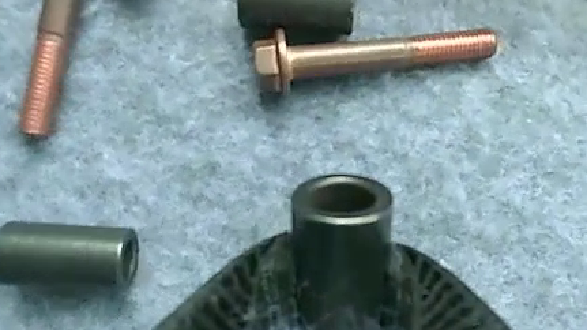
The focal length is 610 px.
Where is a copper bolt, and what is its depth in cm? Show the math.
Location: (281, 63)
Opposite edges: (255, 62), (477, 60)
Apparent span = √((477 − 255)² + (62 − 60)²) = 222 px
Physical span ≈ 7.0 cm
Distance from the camera = focal length × physical span / apparent span = 610 × 7.0 / 222 = 19.2 cm
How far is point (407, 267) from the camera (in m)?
0.117
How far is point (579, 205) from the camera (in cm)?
19.7
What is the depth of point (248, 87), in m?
0.190
